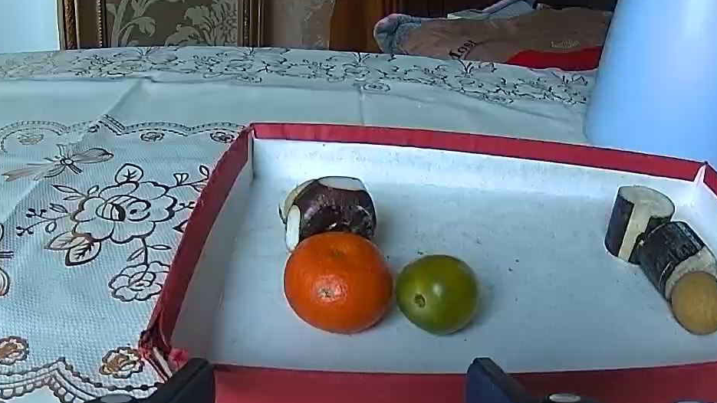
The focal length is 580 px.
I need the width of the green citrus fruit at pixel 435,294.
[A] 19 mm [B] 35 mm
[B]

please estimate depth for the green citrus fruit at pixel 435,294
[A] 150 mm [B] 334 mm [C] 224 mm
[C]

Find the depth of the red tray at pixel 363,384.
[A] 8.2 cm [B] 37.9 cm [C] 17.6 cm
[C]

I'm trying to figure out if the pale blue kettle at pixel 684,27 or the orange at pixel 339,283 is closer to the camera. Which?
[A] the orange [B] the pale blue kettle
[A]

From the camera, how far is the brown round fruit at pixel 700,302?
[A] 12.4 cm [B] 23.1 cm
[B]

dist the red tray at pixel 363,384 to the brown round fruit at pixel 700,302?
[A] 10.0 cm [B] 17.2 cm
[B]

